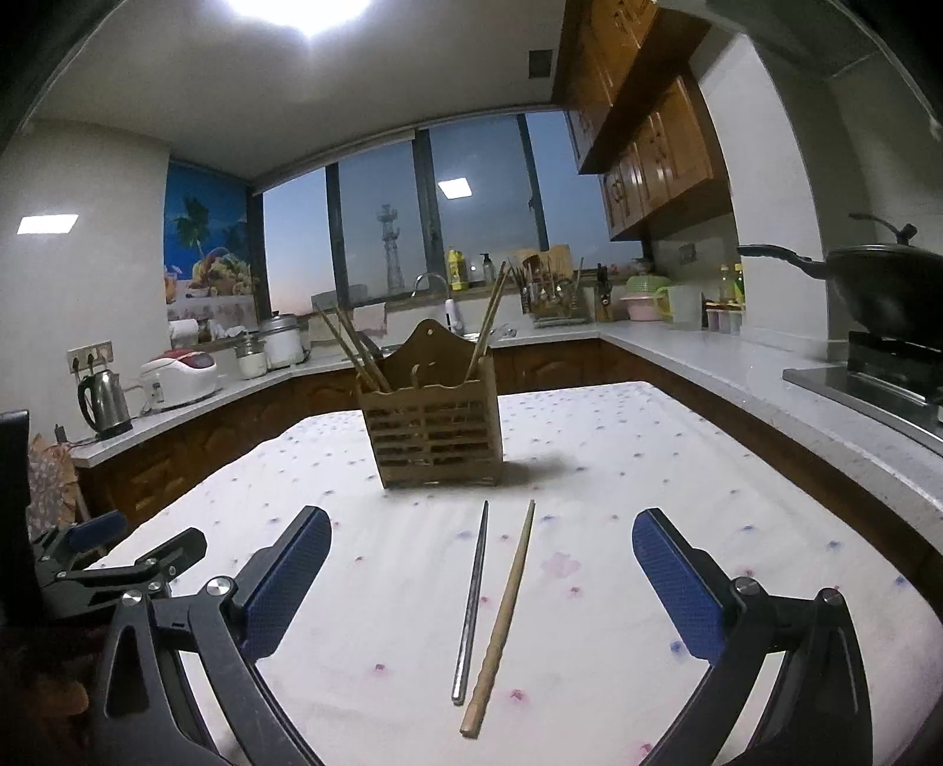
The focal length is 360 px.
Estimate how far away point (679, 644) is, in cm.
14.8
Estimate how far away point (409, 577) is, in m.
0.25
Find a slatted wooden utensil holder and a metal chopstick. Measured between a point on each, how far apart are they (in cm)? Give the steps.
Slatted wooden utensil holder: pixel (437, 429), depth ≈ 38.4 cm
Metal chopstick: pixel (463, 666), depth ≈ 16.7 cm
Difference in the image plane ≈ 12.7 cm
Depth difference = 38.4 - 16.7 = 21.7 cm
Straight-line distance = √(difference in the image plane² + depth difference²) = √(12.7² + 21.7²) = 25.1 cm
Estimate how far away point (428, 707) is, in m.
0.14
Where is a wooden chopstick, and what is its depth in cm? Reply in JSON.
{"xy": [508, 602], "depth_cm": 21.6}
